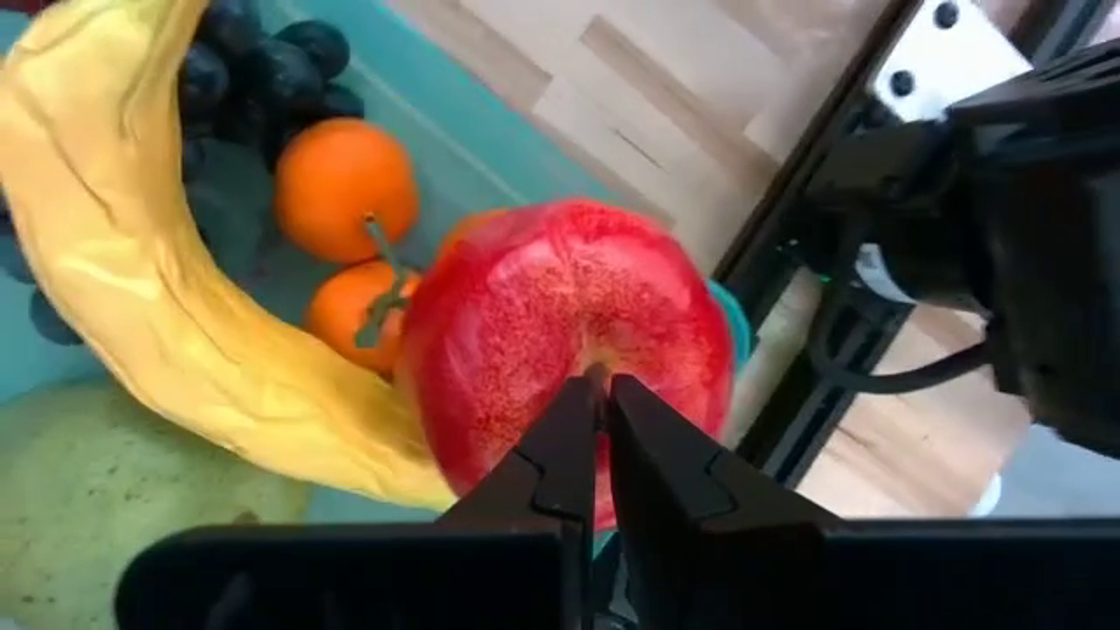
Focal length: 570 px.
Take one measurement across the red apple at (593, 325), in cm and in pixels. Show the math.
Actual size ≈ 6.9 cm
Opposite edges: (408, 370), (715, 297)
Size in the image = sqrt((715 - 408)^2 + (370 - 297)^2) = 316 px
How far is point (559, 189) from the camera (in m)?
0.219
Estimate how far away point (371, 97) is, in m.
0.200
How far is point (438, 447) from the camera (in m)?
0.116
